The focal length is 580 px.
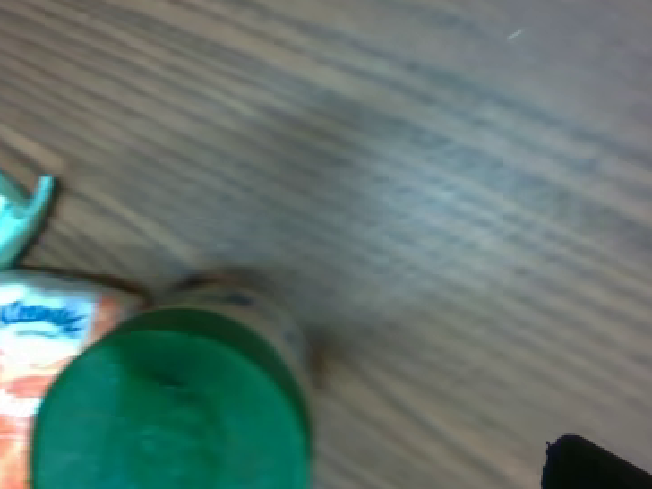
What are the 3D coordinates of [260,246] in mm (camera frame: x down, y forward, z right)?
(1, 208, -24)

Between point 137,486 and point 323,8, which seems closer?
point 137,486

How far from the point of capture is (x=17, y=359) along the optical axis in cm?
17.7

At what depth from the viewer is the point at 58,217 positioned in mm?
205

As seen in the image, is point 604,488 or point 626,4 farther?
point 626,4

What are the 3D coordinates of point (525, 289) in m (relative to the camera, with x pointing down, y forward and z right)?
(0.016, 0.211, 0.069)

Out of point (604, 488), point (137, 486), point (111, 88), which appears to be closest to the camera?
point (604, 488)

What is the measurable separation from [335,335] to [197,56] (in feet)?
0.365

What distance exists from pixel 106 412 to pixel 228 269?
0.089 m

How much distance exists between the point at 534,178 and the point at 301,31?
0.314ft

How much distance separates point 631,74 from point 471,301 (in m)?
0.094

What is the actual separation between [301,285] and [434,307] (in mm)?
48

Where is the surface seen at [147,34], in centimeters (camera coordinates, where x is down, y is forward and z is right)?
(-7.5, 20.3, -6.4)

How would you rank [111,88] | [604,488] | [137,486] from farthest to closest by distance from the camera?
[111,88]
[137,486]
[604,488]

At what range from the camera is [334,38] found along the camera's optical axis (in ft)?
0.672

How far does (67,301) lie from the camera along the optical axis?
17.9 centimetres

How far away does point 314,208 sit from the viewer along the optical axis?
0.681 ft

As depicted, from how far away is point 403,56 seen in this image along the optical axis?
0.675ft

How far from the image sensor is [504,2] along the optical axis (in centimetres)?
20.6

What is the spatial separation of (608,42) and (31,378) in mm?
223

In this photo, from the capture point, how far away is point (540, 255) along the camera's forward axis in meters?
0.211

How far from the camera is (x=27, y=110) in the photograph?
0.665 ft

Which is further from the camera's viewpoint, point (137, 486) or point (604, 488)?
point (137, 486)
